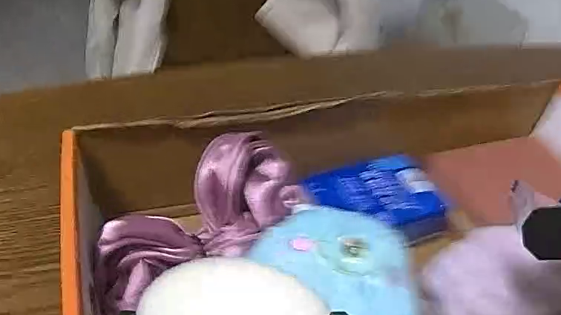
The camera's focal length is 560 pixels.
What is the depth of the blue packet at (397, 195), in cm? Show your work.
True size ≈ 7.3 cm
Endpoints: (333, 168), (449, 218)
Size in the image = √((449 - 333)² + (218 - 168)²) = 126 px
Distance from the camera = focal length × true size / size in the image = 560 × 7.3 / 126 = 32.4 cm
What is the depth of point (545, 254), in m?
0.165
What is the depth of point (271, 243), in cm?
24.5
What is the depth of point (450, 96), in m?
0.321
